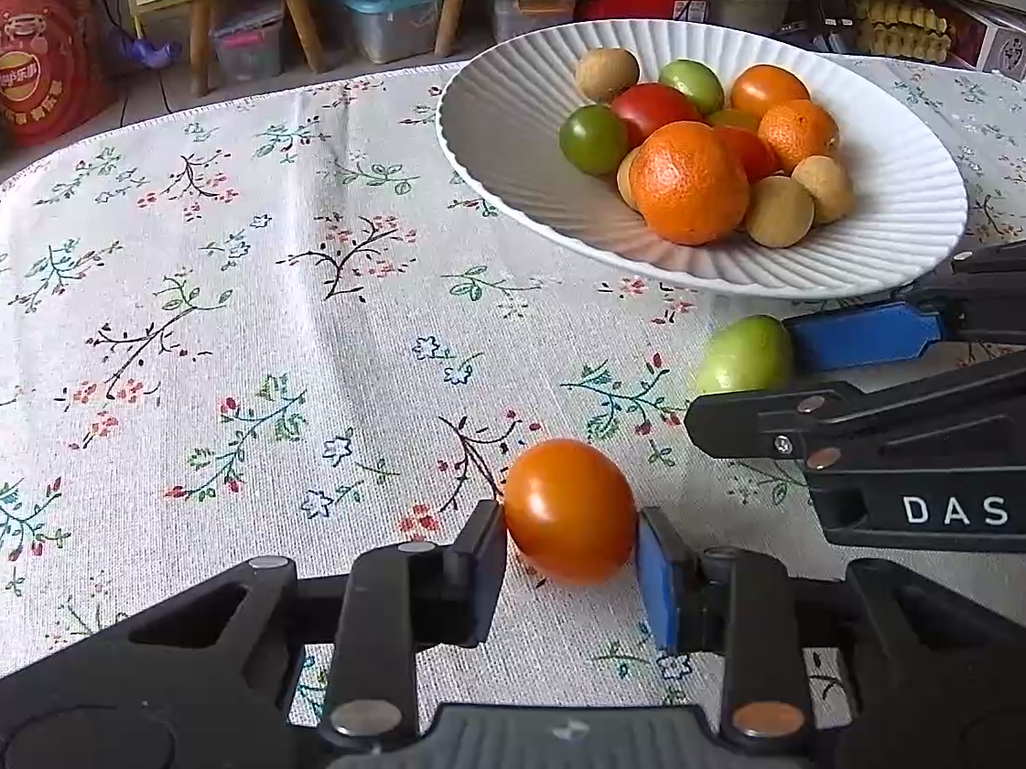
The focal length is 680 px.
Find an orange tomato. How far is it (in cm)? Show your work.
Position in the image: (569, 510)
Opposite edges: (570, 439), (570, 585)
Size in the image = 585 − 439 = 146 px
True size ≈ 3.3 cm
Depth = focal length × true size / size in the image = 680 × 3.3 / 146 = 15.4 cm
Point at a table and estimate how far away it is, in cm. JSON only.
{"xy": [177, 321], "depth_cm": 21.2}
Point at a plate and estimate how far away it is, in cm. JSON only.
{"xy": [911, 211], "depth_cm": 22.8}
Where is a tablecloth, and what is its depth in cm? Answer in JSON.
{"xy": [223, 331], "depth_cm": 21.0}
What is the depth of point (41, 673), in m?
0.052
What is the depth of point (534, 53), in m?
0.287
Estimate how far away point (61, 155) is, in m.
0.282
